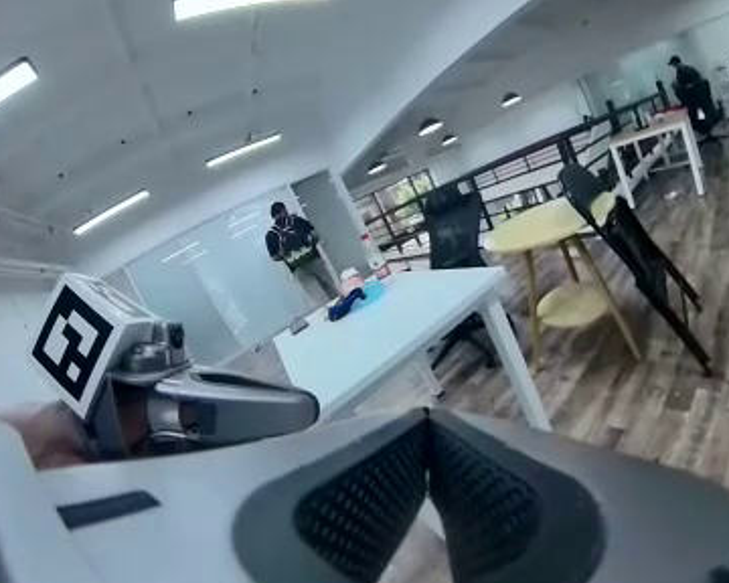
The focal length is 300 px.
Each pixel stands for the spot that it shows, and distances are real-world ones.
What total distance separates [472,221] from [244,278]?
15.367ft

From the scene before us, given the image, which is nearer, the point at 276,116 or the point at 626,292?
the point at 626,292

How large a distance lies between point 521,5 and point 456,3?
785 millimetres

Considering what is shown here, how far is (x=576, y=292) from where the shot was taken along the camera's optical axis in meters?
1.261

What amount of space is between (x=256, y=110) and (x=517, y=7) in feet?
14.644

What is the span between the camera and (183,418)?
0.184 m

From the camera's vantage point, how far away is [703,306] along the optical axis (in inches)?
35.49

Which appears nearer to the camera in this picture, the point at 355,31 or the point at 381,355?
the point at 381,355

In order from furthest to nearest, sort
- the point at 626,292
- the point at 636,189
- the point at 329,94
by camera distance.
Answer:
the point at 329,94 > the point at 636,189 > the point at 626,292

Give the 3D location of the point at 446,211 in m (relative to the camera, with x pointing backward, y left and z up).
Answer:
(-1.994, -0.554, 0.551)

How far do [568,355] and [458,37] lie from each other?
9.958ft

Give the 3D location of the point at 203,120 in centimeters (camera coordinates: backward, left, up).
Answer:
(-436.4, 268.9, 261.8)

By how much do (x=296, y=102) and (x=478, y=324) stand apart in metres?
5.349

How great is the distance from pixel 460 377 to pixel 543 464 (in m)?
1.794

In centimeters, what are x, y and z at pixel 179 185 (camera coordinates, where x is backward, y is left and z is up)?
(-492.1, 326.5, 173.0)

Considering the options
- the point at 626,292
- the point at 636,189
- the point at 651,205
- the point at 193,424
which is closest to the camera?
the point at 193,424

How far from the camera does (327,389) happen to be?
26.98 inches

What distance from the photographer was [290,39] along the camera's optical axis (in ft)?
10.679

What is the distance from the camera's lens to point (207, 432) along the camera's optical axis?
0.185 metres

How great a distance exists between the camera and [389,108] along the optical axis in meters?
3.785

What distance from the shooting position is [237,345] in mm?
5519

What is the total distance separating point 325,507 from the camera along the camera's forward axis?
71 mm

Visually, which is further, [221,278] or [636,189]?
[221,278]
